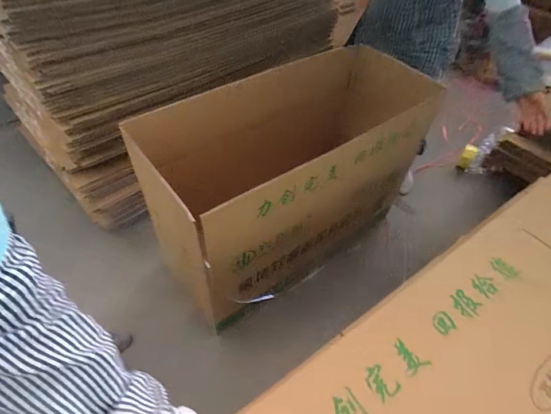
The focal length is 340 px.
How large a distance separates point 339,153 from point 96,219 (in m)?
1.073

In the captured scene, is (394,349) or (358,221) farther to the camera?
(358,221)

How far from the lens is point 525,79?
1.353 m

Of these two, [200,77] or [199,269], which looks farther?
[200,77]

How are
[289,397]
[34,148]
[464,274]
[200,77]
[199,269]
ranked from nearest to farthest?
[289,397] → [464,274] → [199,269] → [200,77] → [34,148]

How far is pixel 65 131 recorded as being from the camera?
45.55 inches

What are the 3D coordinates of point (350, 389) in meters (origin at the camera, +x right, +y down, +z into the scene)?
(0.134, 0.327, 0.616)

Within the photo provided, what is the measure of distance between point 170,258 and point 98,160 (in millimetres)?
462

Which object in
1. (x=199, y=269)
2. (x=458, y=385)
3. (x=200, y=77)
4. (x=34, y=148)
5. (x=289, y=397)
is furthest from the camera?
(x=34, y=148)

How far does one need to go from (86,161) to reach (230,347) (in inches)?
34.84

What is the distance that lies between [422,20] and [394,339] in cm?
133.3

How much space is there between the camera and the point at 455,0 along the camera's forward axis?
137.5 centimetres

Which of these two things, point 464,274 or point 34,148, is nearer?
point 464,274

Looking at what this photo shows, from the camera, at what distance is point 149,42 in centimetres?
121.4

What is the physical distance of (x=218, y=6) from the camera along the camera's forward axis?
1358 millimetres

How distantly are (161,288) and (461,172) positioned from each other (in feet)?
5.712

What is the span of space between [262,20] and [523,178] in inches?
61.13

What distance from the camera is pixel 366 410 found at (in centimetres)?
60.4

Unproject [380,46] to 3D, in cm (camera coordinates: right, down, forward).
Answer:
(47.2, -72.6, 156.6)

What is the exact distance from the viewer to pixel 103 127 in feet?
4.163

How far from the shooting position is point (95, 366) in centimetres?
36.4

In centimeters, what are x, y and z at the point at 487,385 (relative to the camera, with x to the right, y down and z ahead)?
(40.6, 34.3, 66.7)

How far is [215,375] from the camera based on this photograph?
1.323 m
